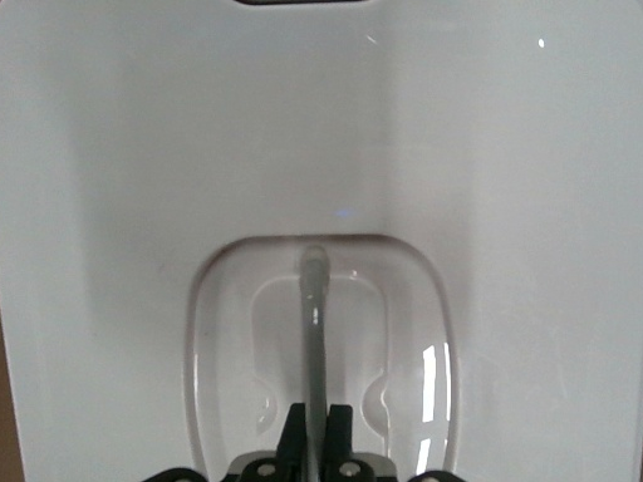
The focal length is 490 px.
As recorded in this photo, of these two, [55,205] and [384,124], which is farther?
[55,205]

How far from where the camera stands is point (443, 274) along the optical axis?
16.0 cm

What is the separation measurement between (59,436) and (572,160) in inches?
8.38

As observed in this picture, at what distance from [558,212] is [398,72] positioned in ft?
0.23

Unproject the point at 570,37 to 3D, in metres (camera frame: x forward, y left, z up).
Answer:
(0.151, -0.079, 0.064)

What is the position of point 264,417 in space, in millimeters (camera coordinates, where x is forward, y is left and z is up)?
(175, 21, -64)

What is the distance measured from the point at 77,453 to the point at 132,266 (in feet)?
0.27

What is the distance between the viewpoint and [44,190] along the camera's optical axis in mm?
177

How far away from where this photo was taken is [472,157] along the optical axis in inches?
6.09

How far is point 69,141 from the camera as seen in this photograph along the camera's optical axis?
0.568 ft

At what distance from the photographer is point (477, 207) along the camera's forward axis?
0.16 meters

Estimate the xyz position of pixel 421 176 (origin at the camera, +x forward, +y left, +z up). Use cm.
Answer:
(15.7, -3.2, 2.1)

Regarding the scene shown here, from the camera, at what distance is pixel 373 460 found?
0.13 metres

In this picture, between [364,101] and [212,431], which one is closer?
[364,101]

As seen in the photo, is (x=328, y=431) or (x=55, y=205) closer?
(x=328, y=431)

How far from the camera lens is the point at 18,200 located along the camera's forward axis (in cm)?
17.9

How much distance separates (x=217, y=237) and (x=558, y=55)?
4.93 inches

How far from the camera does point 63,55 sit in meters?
0.17

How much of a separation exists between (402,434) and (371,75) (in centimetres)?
12.3

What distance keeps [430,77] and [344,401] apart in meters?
0.11

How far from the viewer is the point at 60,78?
0.561ft
